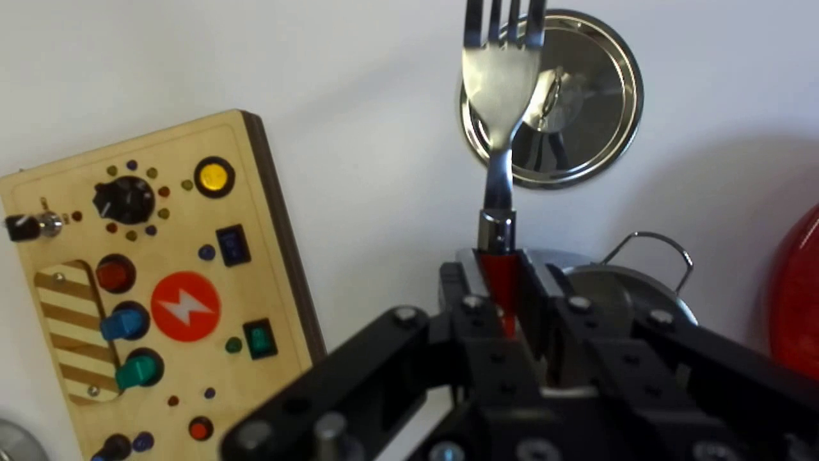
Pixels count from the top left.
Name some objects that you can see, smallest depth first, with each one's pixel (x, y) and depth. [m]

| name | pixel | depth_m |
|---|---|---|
| metal pot lid | [624, 291] | 0.207 |
| metal pot | [622, 291] | 0.207 |
| metal pot lid | [584, 111] | 0.263 |
| wooden busy board | [171, 296] | 0.268 |
| round metal object | [51, 224] | 0.271 |

